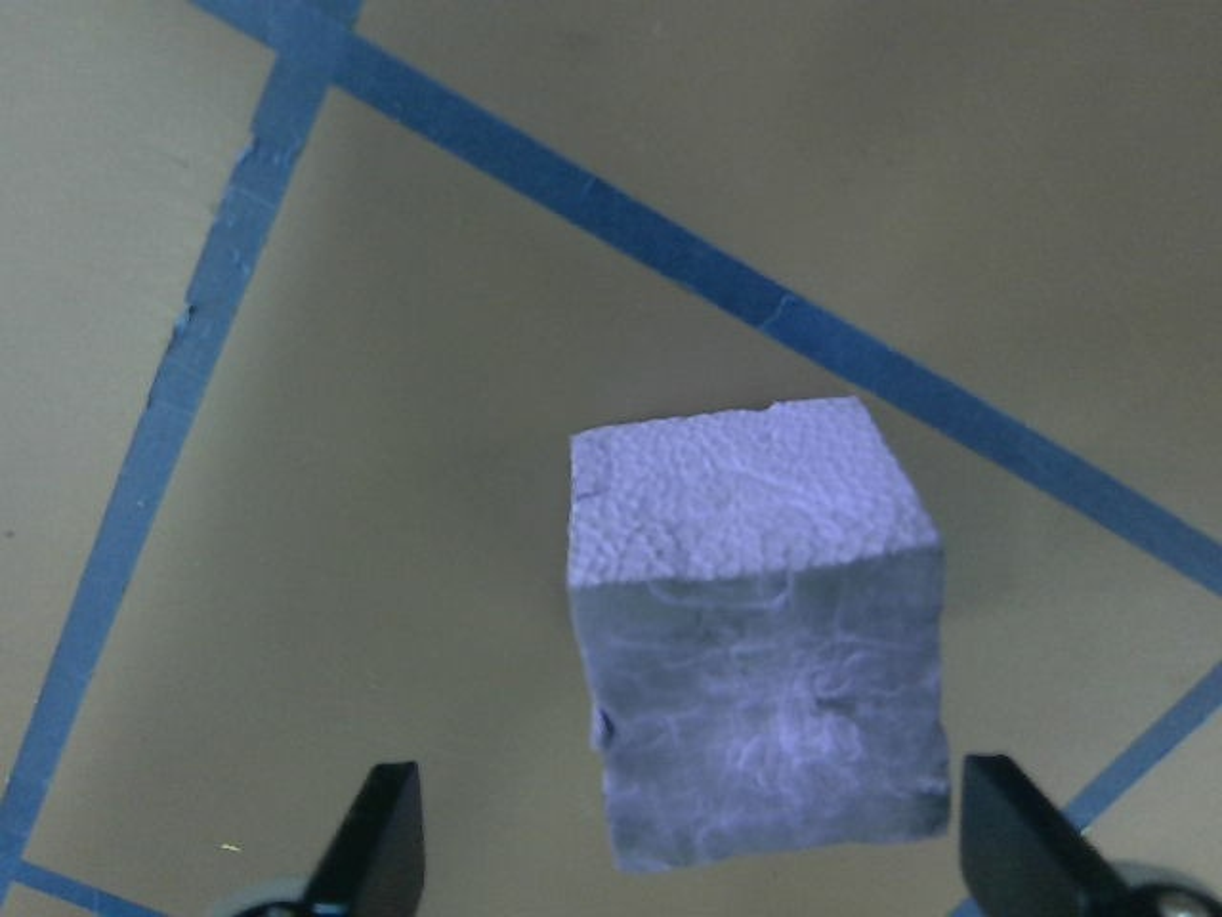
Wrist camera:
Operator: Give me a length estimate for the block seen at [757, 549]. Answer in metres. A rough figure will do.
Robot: 0.08 metres.
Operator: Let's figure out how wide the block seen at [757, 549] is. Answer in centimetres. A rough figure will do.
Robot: 5 centimetres.
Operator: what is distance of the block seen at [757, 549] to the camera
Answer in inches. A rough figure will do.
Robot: 5 inches.
